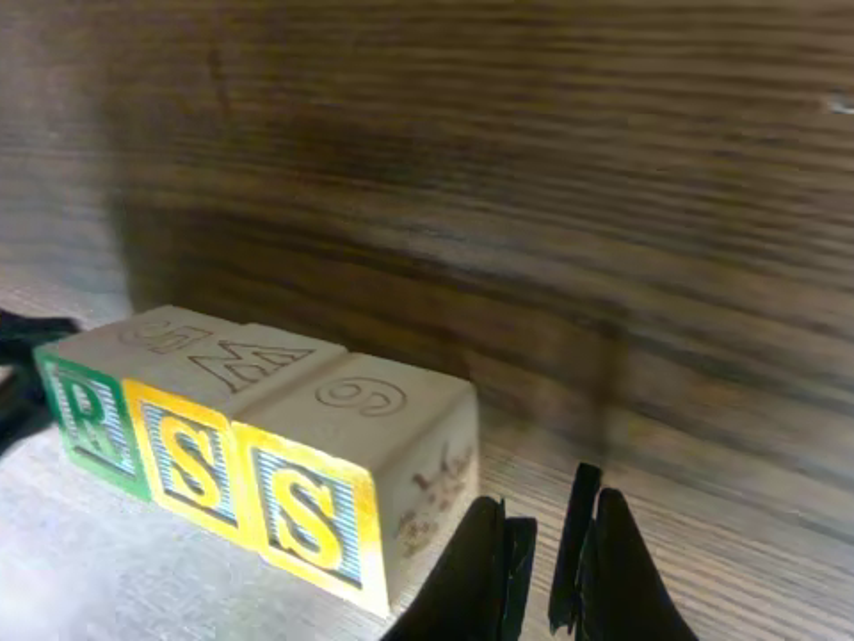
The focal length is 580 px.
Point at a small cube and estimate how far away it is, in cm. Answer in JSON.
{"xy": [226, 374], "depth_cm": 10.9}
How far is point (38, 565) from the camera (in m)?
0.26
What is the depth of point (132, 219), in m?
0.14
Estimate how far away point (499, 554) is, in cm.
7.1
